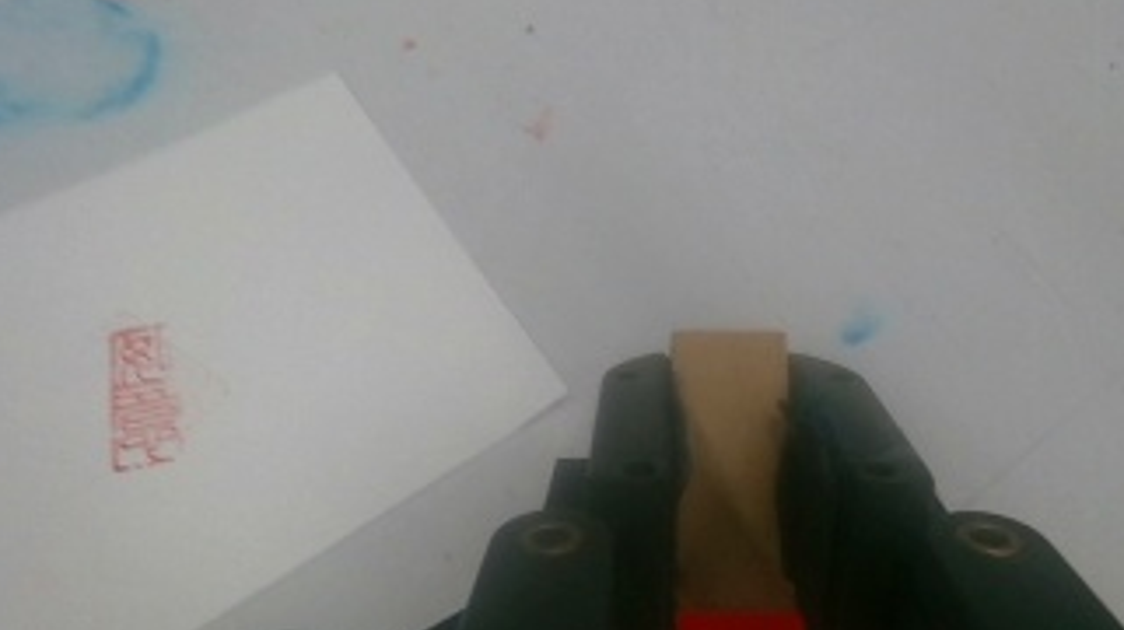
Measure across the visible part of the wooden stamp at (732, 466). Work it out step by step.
True size: about 3.7 cm
Edges: (729, 329), (737, 605)
Size in the image = sqrt((737 - 729)^2 + (605 - 329)^2) = 276 px
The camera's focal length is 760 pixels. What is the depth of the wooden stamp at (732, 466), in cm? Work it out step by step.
Distance from the camera = focal length * true size / size in the image = 760 * 3.7 / 276 = 10.2 cm
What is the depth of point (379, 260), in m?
0.175
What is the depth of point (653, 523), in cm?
7.9
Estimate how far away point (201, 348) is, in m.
0.162
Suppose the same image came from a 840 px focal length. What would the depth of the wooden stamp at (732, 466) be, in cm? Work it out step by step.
Distance from the camera = focal length * true size / size in the image = 840 * 3.7 / 276 = 11.3 cm
